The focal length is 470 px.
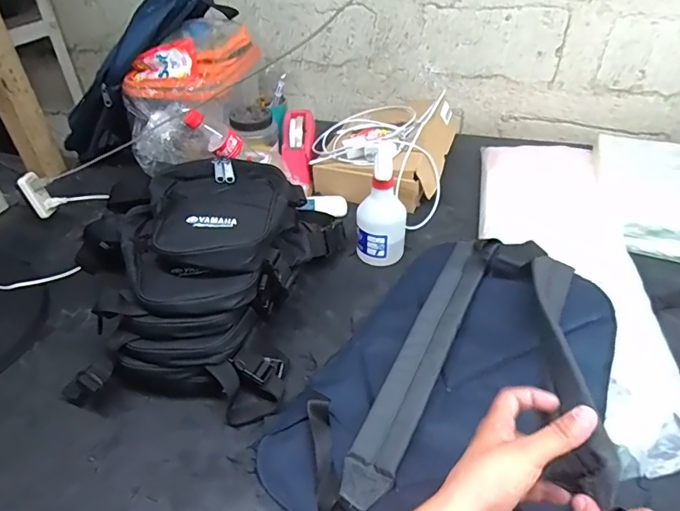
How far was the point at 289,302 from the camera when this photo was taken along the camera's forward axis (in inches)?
28.04

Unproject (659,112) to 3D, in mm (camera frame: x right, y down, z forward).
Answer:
(687, -307, 1036)

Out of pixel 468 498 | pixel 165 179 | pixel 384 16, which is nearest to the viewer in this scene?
pixel 468 498

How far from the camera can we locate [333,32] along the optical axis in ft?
3.77

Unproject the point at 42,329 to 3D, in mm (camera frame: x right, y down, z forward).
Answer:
(-436, 109, 668)

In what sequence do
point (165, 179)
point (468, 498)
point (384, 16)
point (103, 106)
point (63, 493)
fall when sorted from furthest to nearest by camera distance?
point (384, 16)
point (103, 106)
point (165, 179)
point (63, 493)
point (468, 498)

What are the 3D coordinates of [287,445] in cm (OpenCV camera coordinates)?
(-6.0, 21.4, 52.6)

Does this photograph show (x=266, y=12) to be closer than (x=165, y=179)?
No

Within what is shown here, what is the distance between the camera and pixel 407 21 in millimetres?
1086

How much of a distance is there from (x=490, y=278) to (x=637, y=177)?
454 millimetres

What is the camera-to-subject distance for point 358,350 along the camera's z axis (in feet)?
2.07

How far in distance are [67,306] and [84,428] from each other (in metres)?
0.23

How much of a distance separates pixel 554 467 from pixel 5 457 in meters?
0.57

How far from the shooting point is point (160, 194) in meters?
0.66

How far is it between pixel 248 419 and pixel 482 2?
972 millimetres

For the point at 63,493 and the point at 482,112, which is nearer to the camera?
the point at 63,493

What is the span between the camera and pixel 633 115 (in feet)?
3.45

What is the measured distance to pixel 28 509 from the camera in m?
0.47

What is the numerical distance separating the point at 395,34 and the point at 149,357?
0.93 metres

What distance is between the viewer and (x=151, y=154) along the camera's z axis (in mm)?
892

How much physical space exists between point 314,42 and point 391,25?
0.636 feet

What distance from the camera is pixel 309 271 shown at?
0.78 meters

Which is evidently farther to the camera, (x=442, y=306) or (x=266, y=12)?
(x=266, y=12)
